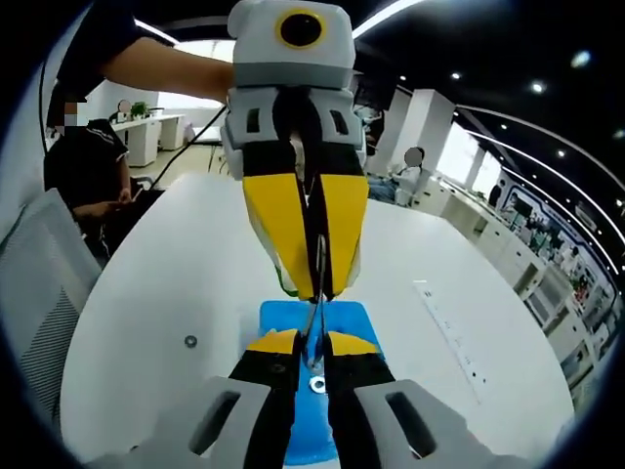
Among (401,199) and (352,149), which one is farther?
(401,199)

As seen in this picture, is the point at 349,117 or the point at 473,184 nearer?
the point at 349,117

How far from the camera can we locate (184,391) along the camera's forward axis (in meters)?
0.132

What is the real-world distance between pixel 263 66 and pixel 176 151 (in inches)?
166.10

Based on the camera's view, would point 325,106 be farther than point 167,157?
No

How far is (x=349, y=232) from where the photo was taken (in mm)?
79

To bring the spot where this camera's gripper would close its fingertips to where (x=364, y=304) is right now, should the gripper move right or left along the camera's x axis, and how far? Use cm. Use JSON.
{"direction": "right", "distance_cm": 7.6}

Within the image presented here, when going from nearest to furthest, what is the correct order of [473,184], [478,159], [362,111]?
1. [362,111]
2. [478,159]
3. [473,184]

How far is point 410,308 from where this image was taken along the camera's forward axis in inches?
12.92

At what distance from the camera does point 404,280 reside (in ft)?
1.288

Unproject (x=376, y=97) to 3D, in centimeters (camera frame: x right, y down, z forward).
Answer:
(52.3, -119.8, 139.0)

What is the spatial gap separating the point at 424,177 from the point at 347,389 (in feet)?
8.776

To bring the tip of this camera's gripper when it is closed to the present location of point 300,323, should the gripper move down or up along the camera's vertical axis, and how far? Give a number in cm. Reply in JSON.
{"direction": "down", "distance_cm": 3.7}

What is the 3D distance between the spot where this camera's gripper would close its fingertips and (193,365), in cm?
15.5

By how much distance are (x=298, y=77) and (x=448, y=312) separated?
44.8 centimetres

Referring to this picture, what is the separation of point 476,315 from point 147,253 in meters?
0.674

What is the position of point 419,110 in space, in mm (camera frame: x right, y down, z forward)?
(2112, -2580, 3179)

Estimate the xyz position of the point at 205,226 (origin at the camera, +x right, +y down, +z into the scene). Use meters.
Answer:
(-0.214, -0.025, 0.366)

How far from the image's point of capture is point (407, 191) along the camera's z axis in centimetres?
220.8

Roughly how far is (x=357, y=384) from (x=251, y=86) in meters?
0.168

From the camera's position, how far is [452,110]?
2968 millimetres

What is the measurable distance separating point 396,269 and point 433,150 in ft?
14.119

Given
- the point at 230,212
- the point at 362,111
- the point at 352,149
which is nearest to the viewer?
the point at 352,149

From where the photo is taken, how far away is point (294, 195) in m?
0.078

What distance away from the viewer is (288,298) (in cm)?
28.5

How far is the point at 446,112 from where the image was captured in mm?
3005

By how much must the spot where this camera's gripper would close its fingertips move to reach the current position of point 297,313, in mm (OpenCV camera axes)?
(-23, 21, 94)
